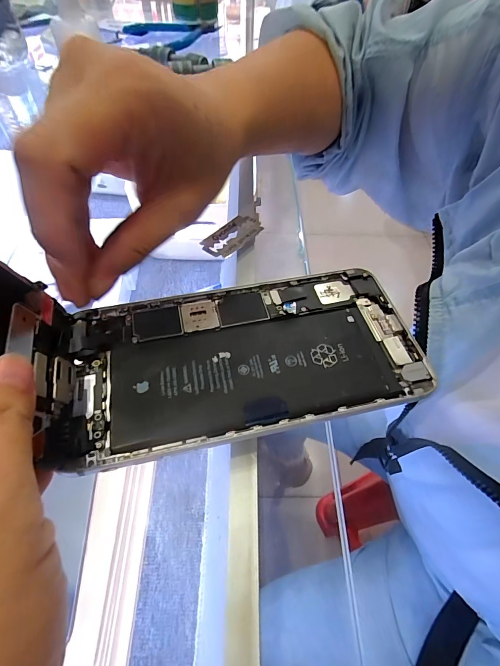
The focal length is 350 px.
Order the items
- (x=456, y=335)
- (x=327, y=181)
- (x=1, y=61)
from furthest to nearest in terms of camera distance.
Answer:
(x=1, y=61) > (x=327, y=181) > (x=456, y=335)

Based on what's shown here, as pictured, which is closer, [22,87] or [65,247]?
[65,247]

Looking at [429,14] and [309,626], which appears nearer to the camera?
[429,14]

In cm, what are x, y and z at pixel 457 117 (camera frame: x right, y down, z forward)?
(14.0, -14.6, 23.4)

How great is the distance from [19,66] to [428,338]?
51.0cm

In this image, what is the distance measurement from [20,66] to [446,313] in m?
0.509

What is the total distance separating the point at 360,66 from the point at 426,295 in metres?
0.174

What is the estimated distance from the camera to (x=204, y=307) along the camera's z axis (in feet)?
0.562

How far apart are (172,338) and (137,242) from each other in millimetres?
45

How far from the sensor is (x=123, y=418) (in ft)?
0.447

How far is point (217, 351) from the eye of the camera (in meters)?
0.156

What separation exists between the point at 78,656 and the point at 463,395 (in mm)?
317

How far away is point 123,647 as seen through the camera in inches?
10.87

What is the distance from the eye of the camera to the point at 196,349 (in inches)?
6.13

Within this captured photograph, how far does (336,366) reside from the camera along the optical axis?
15.3 centimetres

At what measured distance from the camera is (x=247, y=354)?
6.12 inches

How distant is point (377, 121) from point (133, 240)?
0.234 metres

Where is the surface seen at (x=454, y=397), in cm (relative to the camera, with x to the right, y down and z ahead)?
(13.2, 4.2, 22.4)

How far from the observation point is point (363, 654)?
0.390 m

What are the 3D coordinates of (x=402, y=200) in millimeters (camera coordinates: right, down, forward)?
(140, -123, 319)

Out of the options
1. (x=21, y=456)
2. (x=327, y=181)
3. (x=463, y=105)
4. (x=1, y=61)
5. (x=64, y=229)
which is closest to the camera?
(x=21, y=456)

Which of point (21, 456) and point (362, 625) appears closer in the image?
point (21, 456)

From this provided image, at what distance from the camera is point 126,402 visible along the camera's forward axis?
141mm
